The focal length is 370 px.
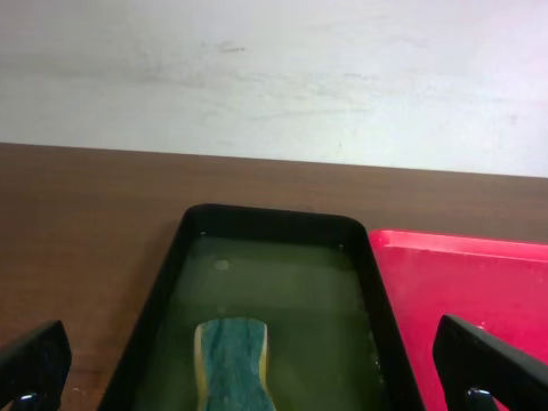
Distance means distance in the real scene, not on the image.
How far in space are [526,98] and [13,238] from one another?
0.74 m

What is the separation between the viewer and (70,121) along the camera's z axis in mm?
589

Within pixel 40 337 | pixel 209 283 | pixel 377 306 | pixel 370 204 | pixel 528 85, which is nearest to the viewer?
pixel 40 337

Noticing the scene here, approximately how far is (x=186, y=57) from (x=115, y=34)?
106 mm

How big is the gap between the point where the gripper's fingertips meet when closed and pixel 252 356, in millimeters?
173

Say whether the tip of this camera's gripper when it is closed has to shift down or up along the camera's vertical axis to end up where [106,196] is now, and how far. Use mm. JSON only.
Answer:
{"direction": "up", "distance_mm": 45}

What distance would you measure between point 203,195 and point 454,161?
434mm

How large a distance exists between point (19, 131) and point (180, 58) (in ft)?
1.00

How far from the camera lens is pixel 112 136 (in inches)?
23.78

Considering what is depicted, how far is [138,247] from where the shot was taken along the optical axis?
1.291 feet

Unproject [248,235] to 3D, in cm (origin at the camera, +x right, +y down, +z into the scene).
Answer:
(-2.9, 3.4, 41.2)

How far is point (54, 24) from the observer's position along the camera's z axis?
20.45 inches

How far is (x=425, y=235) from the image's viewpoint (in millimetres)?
435

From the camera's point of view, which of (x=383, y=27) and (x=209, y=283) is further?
(x=383, y=27)

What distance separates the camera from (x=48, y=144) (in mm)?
606

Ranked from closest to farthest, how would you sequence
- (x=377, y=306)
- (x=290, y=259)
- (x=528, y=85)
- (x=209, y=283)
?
(x=377, y=306), (x=209, y=283), (x=290, y=259), (x=528, y=85)

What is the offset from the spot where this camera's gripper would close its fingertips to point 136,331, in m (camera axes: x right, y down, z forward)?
(-0.088, 0.053, 0.153)

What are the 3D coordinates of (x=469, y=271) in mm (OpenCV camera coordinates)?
(210, 71, 407)

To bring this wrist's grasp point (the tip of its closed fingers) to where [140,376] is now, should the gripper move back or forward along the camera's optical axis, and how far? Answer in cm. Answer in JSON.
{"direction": "forward", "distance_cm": 16.0}

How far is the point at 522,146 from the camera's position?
63.8 centimetres

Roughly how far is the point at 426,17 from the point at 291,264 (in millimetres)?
407

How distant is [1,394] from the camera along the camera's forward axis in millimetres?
68

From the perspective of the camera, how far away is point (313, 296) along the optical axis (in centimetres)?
34.9

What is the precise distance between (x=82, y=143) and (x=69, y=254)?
30.5 centimetres

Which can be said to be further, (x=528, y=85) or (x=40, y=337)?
(x=528, y=85)

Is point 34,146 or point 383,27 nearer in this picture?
point 383,27

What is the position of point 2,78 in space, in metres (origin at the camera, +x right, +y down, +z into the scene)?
(-0.424, -0.199, 0.553)
